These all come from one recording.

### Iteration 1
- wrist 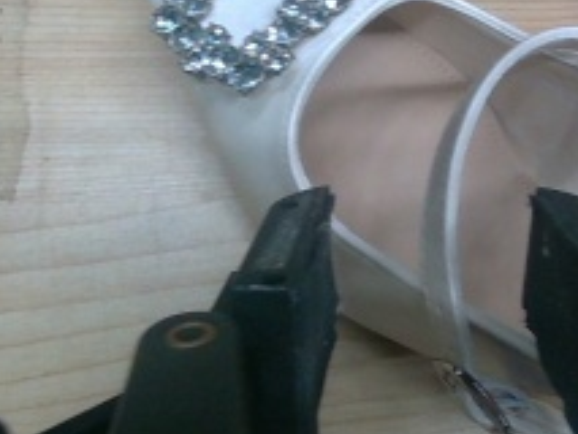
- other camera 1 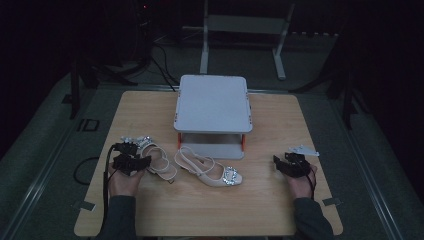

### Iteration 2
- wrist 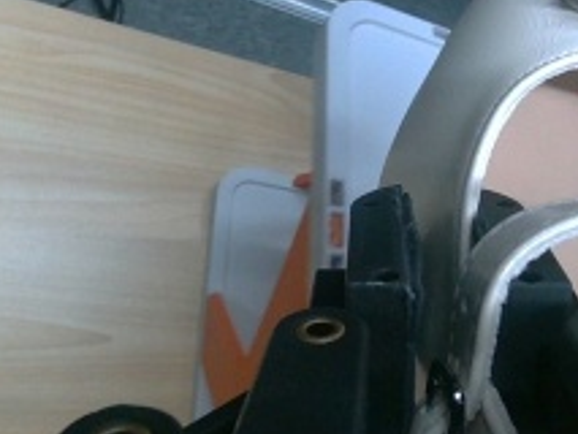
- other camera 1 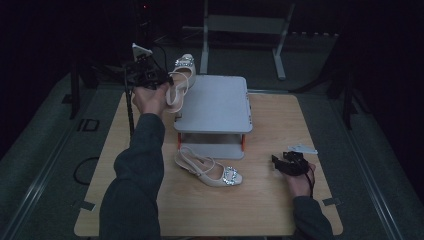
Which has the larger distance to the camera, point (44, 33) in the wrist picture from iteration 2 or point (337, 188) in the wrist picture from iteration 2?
point (44, 33) in the wrist picture from iteration 2


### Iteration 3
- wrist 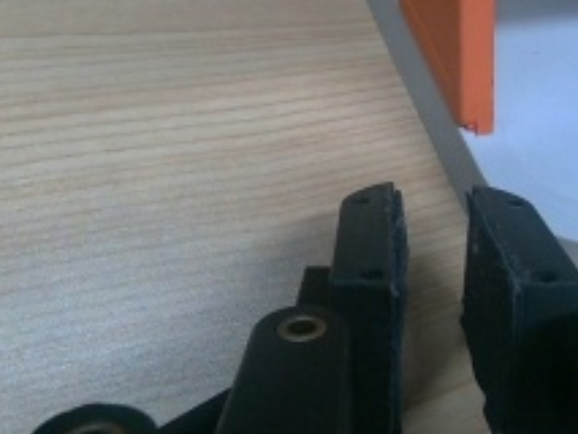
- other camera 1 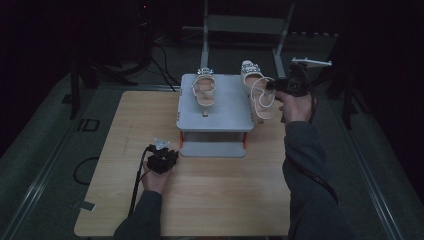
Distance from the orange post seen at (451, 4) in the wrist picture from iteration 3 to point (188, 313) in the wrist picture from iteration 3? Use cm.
7.5 centimeters

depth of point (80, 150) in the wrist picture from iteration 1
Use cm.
18.1 centimeters

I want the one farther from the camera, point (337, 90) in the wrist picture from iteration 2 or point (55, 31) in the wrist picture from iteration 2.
point (55, 31) in the wrist picture from iteration 2

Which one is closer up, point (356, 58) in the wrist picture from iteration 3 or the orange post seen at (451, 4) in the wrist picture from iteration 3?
the orange post seen at (451, 4) in the wrist picture from iteration 3

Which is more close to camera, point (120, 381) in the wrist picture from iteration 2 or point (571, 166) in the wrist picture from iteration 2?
point (571, 166) in the wrist picture from iteration 2

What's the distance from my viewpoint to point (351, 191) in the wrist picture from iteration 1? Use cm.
17.4 centimeters

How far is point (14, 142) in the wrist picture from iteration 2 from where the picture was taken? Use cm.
34.2 centimeters

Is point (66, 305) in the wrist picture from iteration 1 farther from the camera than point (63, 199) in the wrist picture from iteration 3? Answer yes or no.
yes

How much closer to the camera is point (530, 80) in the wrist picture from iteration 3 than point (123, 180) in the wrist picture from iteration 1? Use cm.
4.8 centimeters

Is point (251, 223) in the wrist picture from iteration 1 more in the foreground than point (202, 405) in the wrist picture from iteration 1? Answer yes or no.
no

